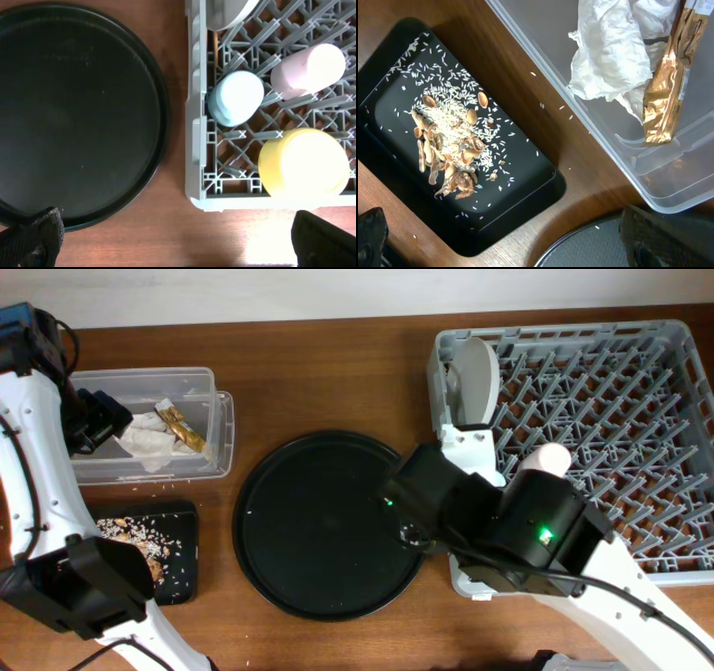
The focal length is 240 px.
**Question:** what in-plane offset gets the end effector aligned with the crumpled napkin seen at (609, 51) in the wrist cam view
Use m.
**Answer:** Right: 0.100m, up: 0.042m.

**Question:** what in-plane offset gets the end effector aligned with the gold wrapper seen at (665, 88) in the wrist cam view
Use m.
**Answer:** Right: 0.160m, up: 0.008m.

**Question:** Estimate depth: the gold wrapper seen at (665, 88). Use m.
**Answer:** ~0.238m.

